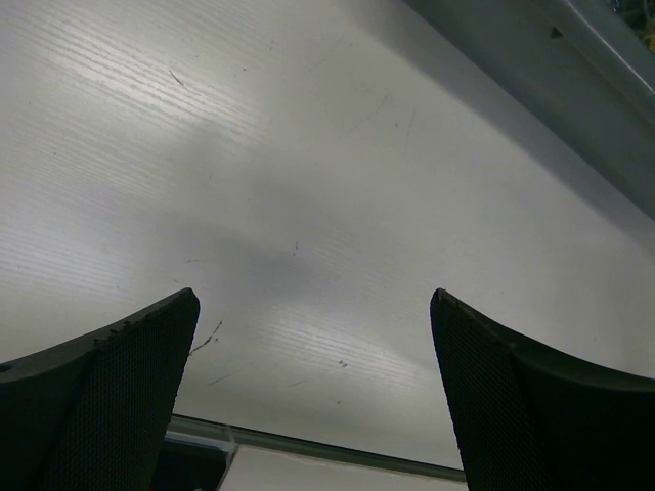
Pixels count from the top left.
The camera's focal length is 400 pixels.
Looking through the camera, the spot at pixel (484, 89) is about 33.1 cm away.
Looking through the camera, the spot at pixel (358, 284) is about 34.4 cm away.
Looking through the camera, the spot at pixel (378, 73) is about 30.2 cm away.
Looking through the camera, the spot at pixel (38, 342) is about 28.1 cm away.
